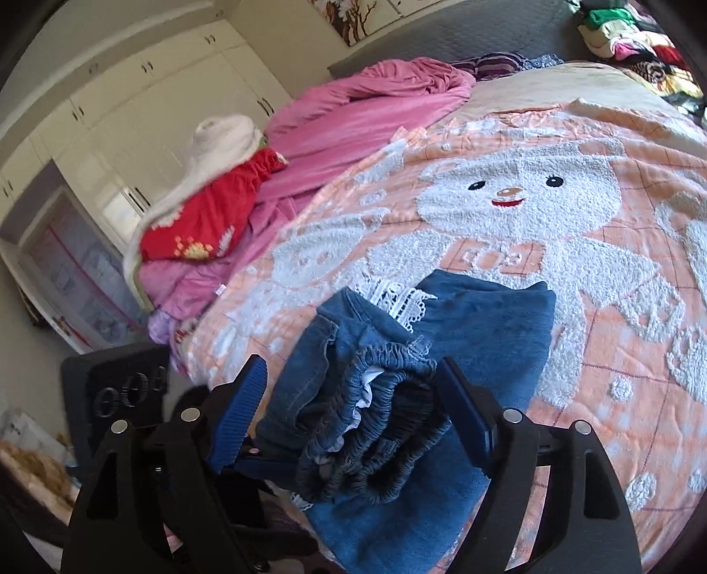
> Find the pants. Give the pixel, then the depth in mm.
<464, 331>, 172 mm
> Estimate the camera's range to the pink duvet seen at <353, 115>. I need it in mm.
around 687 mm
> What depth does the camera see the bunched waistband at? I need it in mm.
around 124 mm
